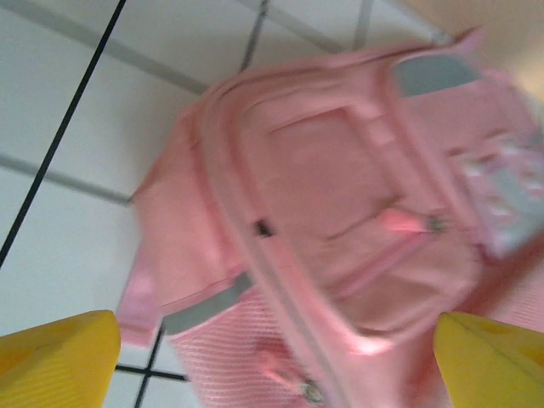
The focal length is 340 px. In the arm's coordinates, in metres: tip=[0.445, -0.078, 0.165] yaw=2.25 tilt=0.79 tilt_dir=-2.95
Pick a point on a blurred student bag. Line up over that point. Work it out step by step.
Blurred student bag: pixel (339, 221)
Where the gripper would land: (197, 306)
Offset right in the picture ≈ 0.072 m
Offset up in the picture ≈ 0.046 m
Picture right, in the arm's axes = (cos(yaw), sin(yaw)) = (cos(2.25), sin(2.25)) = (-0.628, 0.778)
Picture up, in the arm's axes = (-sin(yaw), cos(yaw)) = (-0.778, -0.628)
Move = offset right × picture right + offset up × picture up = 0.072 × (-0.628, 0.778) + 0.046 × (-0.778, -0.628) = (-0.081, 0.027) m
Goal = tip + move = (0.445, -0.078) + (-0.081, 0.027) = (0.364, -0.051) m
Distance to move = √((-0.081)² + 0.027²) = 0.085 m
Lined up before moving (within 0.02 m)? 0.085 ≥ 0.02, so no
